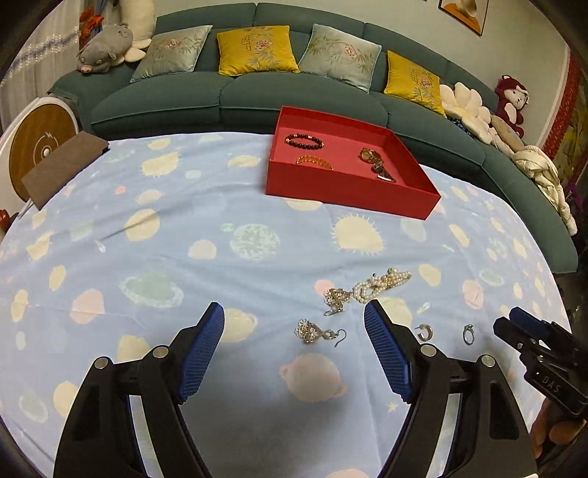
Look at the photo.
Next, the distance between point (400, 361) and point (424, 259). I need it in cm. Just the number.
22
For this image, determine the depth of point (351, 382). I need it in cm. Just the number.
16
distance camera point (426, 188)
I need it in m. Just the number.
0.30
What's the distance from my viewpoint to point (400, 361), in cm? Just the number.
7
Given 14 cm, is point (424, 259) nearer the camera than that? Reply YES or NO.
NO
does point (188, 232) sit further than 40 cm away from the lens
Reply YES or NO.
NO
